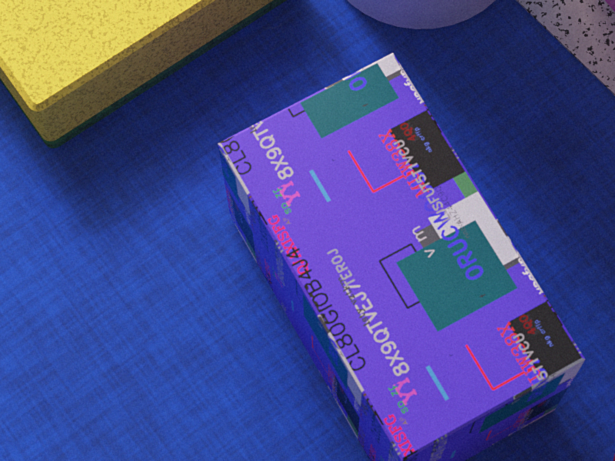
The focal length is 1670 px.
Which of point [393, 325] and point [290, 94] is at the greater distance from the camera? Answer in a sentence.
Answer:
Point [290, 94] is the farther one.
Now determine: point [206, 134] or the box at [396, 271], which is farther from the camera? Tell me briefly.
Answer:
Point [206, 134], by depth.
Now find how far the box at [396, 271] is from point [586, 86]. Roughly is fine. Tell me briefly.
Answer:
Roughly 0.14 meters.
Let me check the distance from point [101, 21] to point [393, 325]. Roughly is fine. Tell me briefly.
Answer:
About 0.16 meters, straight-line.
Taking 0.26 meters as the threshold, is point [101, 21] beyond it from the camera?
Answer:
Yes.
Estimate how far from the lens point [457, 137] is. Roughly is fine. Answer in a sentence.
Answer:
The camera is 0.60 meters from point [457, 137].
